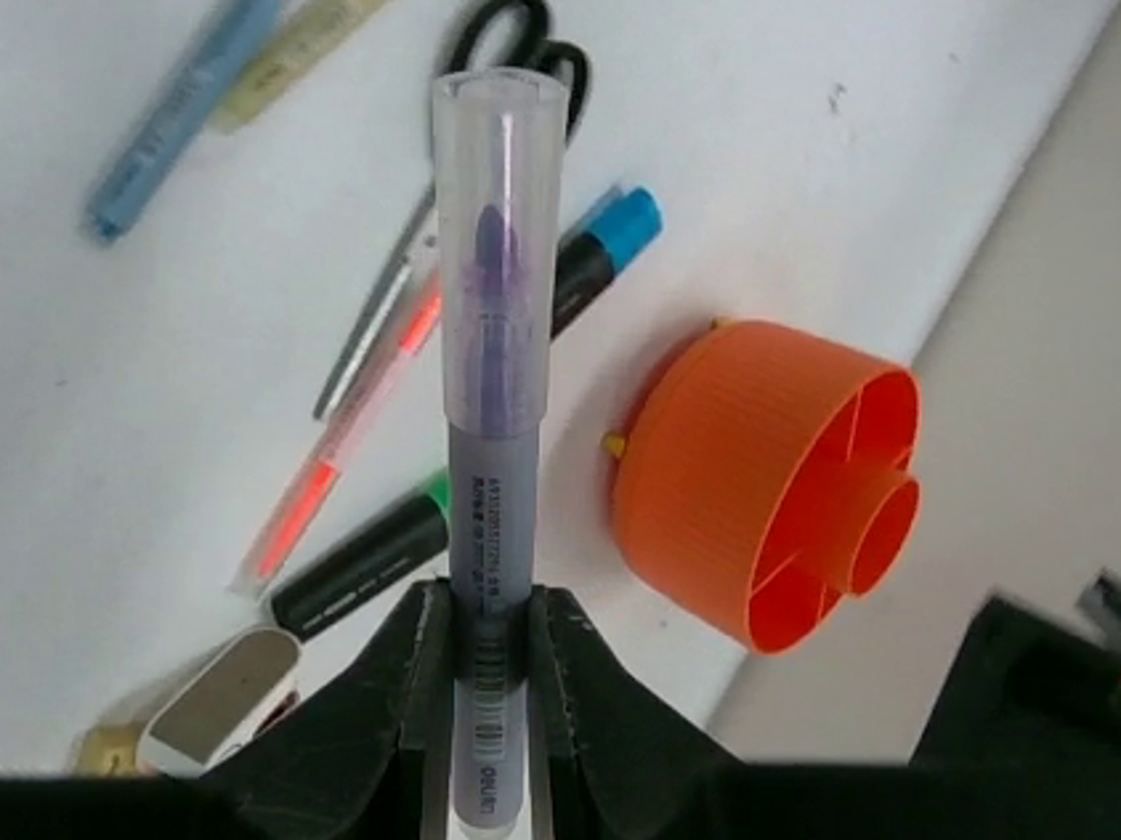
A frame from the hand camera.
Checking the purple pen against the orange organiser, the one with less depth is the purple pen.
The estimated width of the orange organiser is 0.146 metres.
